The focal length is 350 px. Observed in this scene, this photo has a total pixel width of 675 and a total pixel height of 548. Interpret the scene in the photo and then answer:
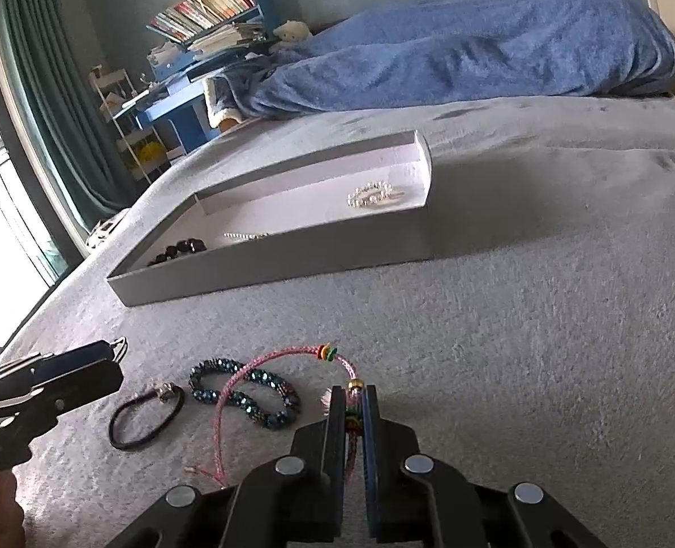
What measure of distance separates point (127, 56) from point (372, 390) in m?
2.54

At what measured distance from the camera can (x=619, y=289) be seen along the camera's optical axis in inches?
5.54

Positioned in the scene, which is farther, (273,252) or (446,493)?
(273,252)

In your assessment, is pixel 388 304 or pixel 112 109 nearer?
pixel 388 304

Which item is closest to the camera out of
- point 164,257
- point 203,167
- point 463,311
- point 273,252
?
point 463,311

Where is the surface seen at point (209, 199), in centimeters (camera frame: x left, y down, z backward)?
(16.7, -10.0, -42.7)

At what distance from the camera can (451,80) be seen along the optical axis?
750 mm

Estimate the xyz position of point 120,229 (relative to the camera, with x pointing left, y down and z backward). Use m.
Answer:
(0.393, -0.090, -0.541)

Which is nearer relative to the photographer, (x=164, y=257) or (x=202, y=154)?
(x=164, y=257)

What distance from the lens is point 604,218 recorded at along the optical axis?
0.633 ft

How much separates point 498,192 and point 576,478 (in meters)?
0.23

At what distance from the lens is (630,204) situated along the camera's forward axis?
0.648 feet

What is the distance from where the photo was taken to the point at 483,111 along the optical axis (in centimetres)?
52.2

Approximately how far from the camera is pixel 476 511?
0.05m

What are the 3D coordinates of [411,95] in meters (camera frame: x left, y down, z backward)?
(-0.184, -0.465, -0.803)

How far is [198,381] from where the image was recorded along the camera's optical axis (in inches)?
7.13

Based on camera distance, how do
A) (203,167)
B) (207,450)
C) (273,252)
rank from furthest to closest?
(203,167) > (273,252) > (207,450)

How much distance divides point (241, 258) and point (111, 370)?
0.381 ft

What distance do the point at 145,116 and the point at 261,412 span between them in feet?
6.16

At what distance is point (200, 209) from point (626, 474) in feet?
1.58

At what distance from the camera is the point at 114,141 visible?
1.75 metres

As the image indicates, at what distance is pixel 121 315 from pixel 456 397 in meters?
0.31

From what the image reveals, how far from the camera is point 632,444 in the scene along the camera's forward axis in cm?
8.1
